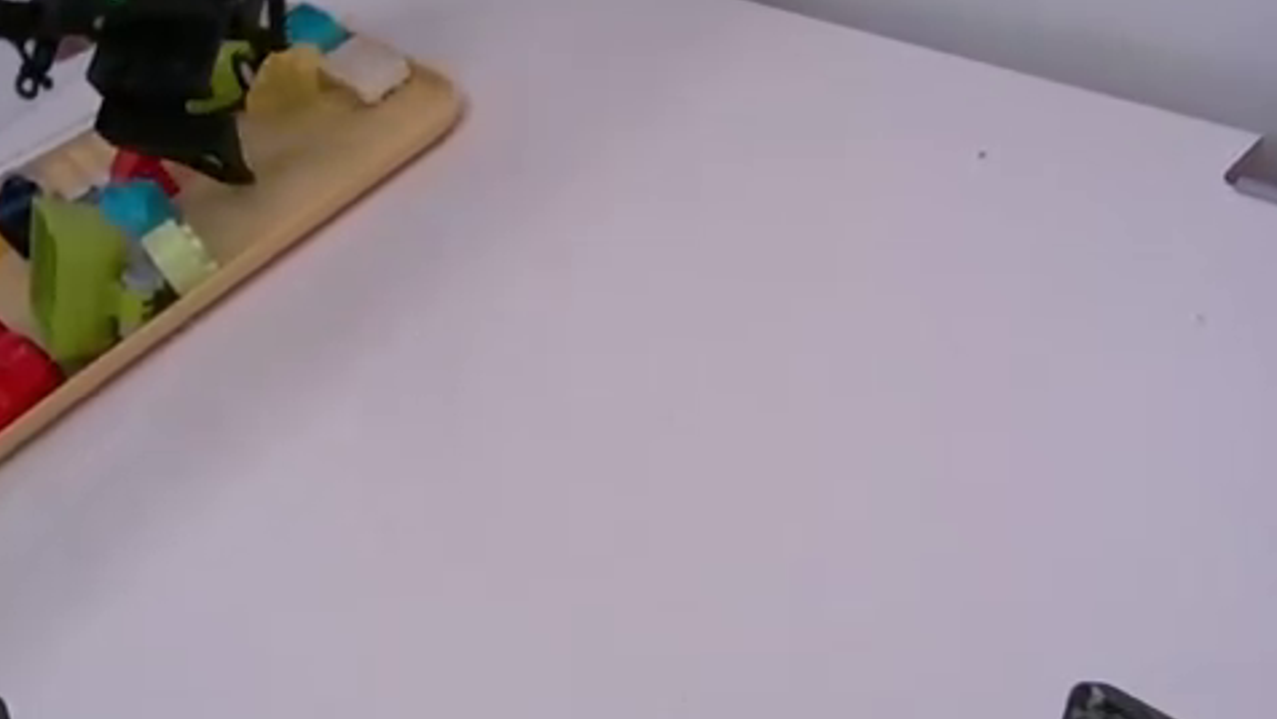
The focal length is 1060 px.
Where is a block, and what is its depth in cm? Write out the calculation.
Pixel: (79, 253)
Opposite edges: (70, 361), (82, 206)
Apparent size = sqrt((82 - 70)**2 + (361 - 206)**2) = 155 px
Actual size ~ 7.4 cm
Distance from the camera = focal length * actual size / apparent size = 1060 * 7.4 / 155 = 50.6 cm
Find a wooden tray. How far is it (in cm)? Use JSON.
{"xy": [317, 159], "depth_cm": 58.3}
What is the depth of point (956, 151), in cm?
42.3
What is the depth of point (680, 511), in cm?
35.0
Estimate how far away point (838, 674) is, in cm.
29.4
